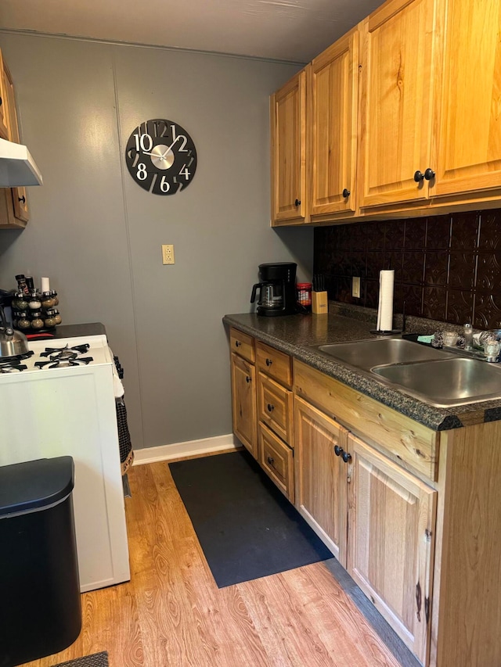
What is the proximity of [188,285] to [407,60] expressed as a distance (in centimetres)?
164

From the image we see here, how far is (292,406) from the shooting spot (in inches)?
79.7

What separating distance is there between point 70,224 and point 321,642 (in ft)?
7.40

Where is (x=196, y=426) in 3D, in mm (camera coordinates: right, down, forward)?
(-348, 597, 2951)

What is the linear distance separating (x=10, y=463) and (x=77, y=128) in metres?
1.74

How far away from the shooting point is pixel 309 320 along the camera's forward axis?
255 centimetres

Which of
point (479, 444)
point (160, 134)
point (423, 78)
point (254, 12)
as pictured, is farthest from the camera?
point (160, 134)

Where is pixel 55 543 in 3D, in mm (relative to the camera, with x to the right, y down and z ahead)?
(-632, 684, 1496)

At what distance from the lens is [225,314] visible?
2889mm

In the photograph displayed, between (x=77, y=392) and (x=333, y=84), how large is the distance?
1701mm

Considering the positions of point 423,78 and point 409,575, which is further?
point 423,78

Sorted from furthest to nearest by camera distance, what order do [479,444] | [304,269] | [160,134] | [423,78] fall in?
[304,269] > [160,134] > [423,78] > [479,444]

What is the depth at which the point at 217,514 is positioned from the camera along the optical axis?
2291 millimetres

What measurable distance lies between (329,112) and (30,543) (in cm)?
209

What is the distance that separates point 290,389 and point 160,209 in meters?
1.34

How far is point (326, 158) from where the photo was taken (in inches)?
85.4

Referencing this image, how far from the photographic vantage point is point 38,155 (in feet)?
7.88

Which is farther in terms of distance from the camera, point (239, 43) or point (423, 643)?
point (239, 43)

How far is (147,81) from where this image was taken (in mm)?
2514

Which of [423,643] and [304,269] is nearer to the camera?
[423,643]

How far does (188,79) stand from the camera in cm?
259

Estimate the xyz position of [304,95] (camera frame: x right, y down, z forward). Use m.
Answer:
(0.28, -1.20, 2.33)

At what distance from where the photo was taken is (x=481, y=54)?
1336 millimetres
